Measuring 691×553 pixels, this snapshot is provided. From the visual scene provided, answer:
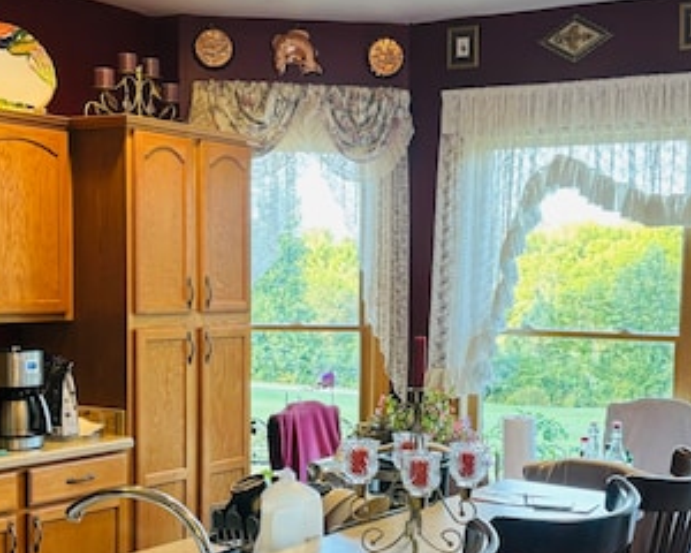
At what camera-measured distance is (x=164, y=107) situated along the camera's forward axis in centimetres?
494

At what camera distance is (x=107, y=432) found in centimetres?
436

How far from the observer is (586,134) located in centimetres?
495

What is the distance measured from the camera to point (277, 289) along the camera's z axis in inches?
212

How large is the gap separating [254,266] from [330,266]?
1.21 ft

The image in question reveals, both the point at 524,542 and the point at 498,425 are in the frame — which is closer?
the point at 524,542

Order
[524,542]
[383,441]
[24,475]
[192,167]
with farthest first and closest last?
1. [192,167]
2. [24,475]
3. [383,441]
4. [524,542]

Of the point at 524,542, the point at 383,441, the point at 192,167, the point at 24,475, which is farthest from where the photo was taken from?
the point at 192,167

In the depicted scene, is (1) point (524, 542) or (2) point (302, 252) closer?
(1) point (524, 542)

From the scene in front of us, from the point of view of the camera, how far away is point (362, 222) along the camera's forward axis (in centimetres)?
531

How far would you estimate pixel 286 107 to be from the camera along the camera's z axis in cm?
516

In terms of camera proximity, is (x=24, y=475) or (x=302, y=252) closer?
(x=24, y=475)

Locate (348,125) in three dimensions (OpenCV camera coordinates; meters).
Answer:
(0.01, -0.66, 5.24)

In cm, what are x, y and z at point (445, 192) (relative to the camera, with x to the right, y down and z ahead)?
(44, -37, 523)

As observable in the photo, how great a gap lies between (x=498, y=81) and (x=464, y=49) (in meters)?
0.22

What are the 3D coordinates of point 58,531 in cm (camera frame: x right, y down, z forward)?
(-101, 89, 401)

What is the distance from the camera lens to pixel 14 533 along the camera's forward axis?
150 inches

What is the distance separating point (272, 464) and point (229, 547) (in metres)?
1.97

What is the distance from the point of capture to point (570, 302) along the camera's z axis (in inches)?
199

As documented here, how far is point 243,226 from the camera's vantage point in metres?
4.92

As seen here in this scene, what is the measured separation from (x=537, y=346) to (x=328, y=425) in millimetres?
1128

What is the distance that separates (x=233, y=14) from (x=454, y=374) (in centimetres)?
184

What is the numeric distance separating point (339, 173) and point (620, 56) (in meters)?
1.29
